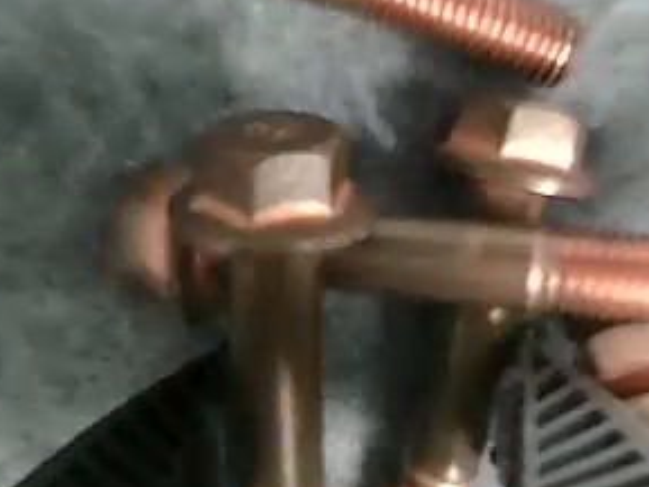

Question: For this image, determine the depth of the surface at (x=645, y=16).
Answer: ~121 millimeters

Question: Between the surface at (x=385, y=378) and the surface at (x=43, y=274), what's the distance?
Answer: ~43 millimeters

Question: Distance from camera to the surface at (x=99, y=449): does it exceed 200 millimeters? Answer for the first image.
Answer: nope

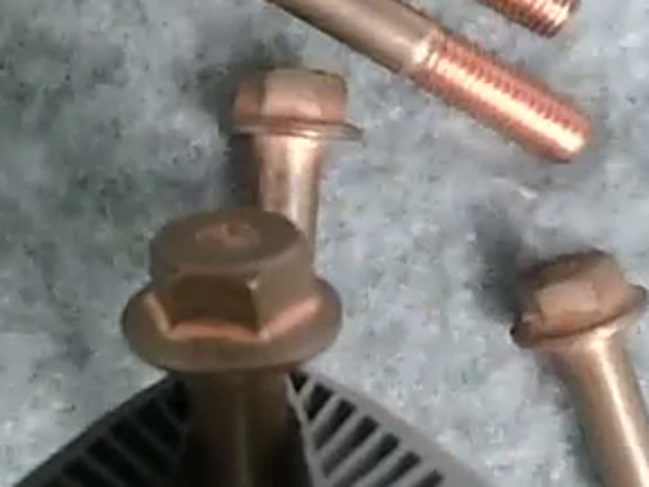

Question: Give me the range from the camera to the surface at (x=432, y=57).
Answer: ~148 millimeters

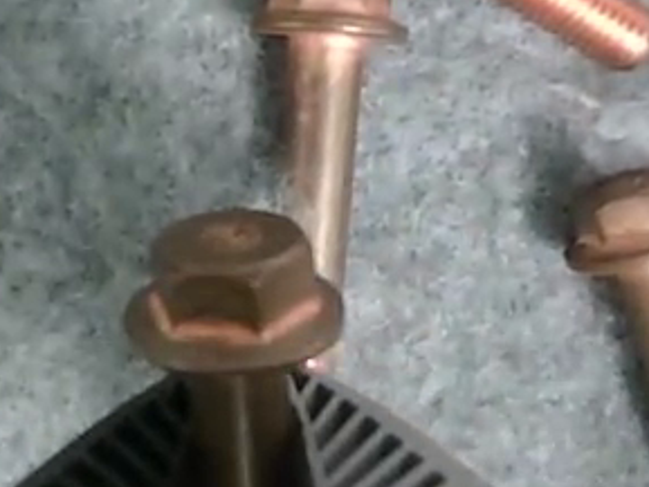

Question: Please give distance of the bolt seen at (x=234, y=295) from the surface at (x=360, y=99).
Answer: ~42 millimeters

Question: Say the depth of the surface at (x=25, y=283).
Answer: ~138 millimeters

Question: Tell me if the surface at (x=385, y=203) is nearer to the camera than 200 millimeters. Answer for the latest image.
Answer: yep

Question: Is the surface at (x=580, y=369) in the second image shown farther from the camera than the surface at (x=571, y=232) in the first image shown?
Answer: yep

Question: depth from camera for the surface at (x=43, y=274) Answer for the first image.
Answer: ~120 millimeters

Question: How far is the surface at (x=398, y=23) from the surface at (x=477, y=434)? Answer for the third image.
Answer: ~59 millimeters

